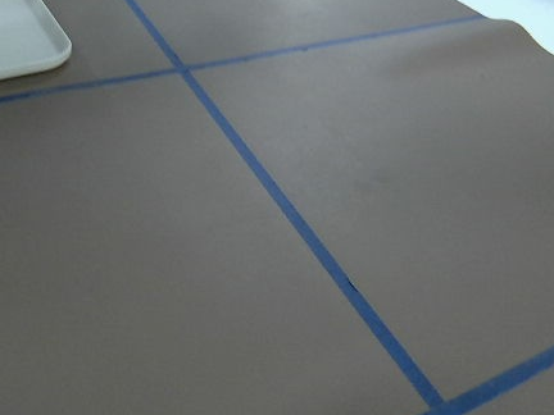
Checking: how far is the spot at 473,325 from my camera right now, in centimeters? Answer: 36.4 cm
What's the depth to the spot at 513,72, in centimeters? Answer: 62.1 cm
I'd like to know the distance between the spot at 53,117 and the spot at 293,236. Answer in centimeters. Answer: 24.0 cm
How far off is the spot at 400,16 from whoever took this picture, in centimeters? Answer: 71.3 cm
With the spot at 546,377 as zero, what's the depth of the spot at 293,236, in centimeters? Answer: 7.0 cm
Say whether the spot at 154,121 is located less than 40 cm from the camera that shot this. Return a boolean. Answer: false
